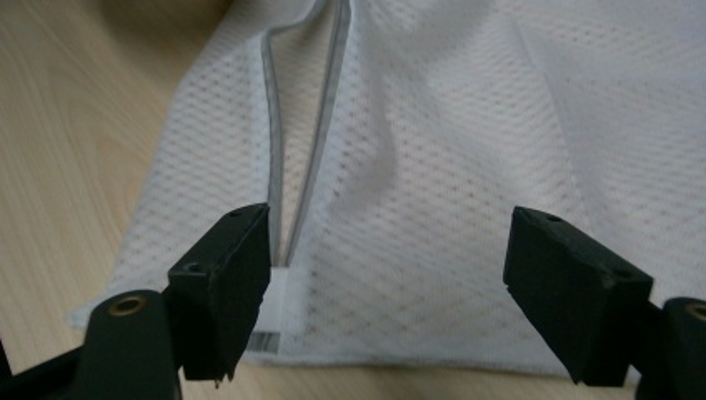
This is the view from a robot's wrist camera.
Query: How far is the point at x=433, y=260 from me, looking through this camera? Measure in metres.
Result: Its depth is about 0.145 m.
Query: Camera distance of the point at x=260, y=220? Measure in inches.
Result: 3.4 in.
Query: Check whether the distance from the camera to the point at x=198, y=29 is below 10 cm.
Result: no
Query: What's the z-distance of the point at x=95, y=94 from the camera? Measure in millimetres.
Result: Roughly 215 mm from the viewpoint.
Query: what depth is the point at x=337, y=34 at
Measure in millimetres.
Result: It's about 181 mm away.
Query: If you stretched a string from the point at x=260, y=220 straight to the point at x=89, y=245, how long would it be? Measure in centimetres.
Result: Roughly 12.3 cm.
